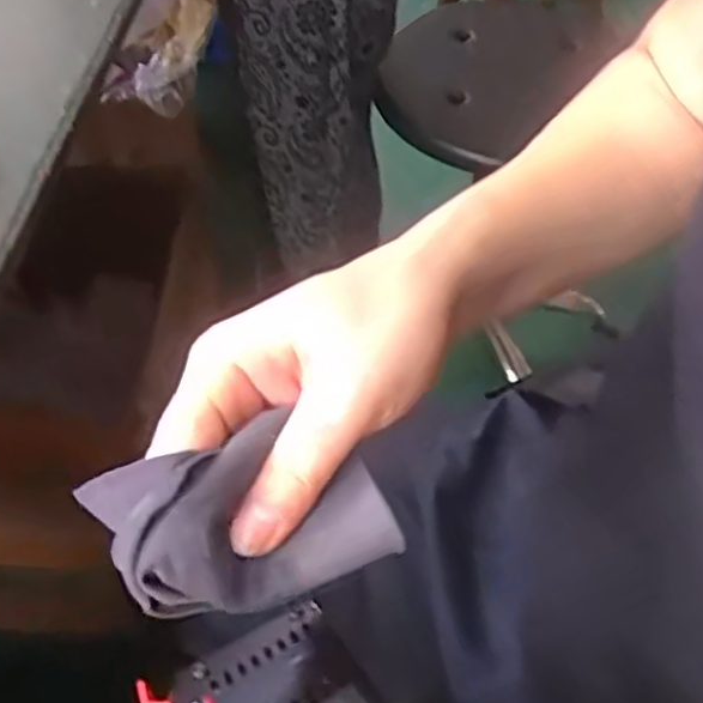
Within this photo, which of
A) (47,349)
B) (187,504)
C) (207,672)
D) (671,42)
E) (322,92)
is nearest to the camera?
(187,504)

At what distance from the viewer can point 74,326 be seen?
3.122 feet

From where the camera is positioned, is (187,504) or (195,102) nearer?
(187,504)

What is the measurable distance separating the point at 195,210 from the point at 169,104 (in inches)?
16.88

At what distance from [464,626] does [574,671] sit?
0.058m

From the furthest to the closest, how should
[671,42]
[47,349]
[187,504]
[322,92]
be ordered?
1. [47,349]
2. [322,92]
3. [671,42]
4. [187,504]

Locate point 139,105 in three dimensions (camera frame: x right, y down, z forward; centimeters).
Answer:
(-34.9, -40.4, 125.6)

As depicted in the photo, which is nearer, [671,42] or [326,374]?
[326,374]

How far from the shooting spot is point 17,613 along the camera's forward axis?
897 mm

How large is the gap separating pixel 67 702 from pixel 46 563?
21.0cm

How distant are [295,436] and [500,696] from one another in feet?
0.499

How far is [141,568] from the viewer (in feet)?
0.714

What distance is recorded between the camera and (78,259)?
919mm

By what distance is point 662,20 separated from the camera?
1.189 ft

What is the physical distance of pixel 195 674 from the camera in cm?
27.2

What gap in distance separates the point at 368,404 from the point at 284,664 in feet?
0.305

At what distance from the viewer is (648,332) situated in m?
0.272

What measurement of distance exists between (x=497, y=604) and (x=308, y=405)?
0.158 m

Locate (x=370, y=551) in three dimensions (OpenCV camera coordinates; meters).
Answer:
(0.005, 0.057, 0.234)

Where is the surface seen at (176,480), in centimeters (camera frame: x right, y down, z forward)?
(-5.0, 3.6, 22.3)

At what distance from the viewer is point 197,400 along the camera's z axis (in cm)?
24.3

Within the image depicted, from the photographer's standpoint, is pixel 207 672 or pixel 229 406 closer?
pixel 229 406

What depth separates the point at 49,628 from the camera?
0.928m
